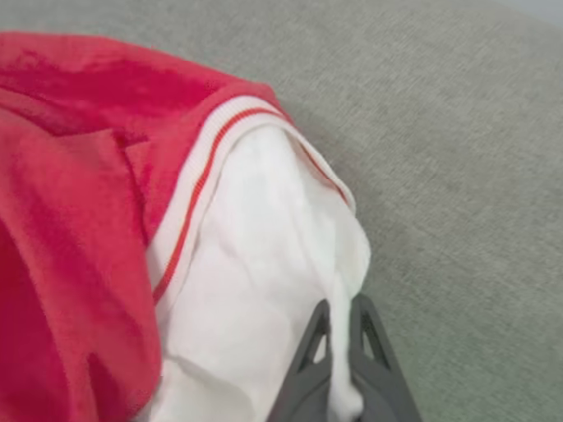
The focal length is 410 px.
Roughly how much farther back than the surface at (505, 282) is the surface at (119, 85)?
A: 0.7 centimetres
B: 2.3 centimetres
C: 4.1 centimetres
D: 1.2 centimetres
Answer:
C
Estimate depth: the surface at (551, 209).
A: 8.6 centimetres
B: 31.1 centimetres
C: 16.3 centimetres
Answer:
C
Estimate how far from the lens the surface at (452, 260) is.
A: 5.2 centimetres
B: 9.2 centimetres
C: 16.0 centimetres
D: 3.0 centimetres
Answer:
C
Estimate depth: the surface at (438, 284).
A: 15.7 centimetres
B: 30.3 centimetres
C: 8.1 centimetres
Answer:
A
